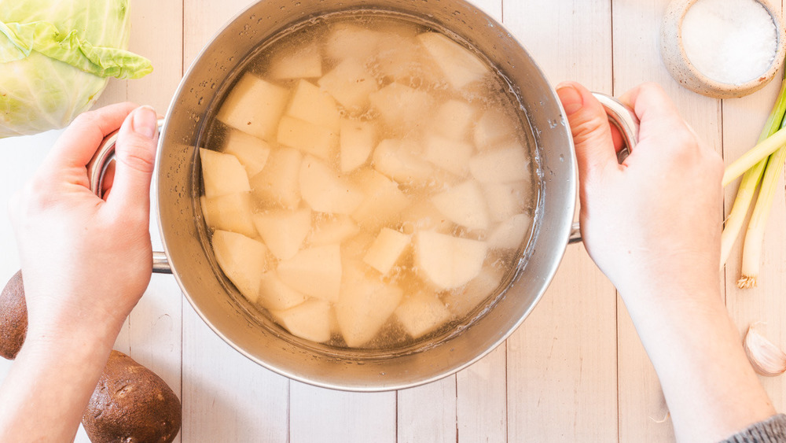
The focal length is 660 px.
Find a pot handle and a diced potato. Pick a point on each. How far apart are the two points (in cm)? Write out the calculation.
Pot handle: at (98, 182), depth ≈ 39.0 cm
Diced potato: at (364, 305), depth ≈ 42.6 cm
Offset across the image ≈ 17.2 cm
Depth offset = 42.6 - 39.0 = 3.6 cm
Straight-line distance = √(offset across the image² + depth offset²) = √(17.2² + 3.6²) = 17.6 cm
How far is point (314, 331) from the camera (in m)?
0.428
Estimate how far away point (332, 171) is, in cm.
42.6
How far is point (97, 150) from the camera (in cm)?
39.8
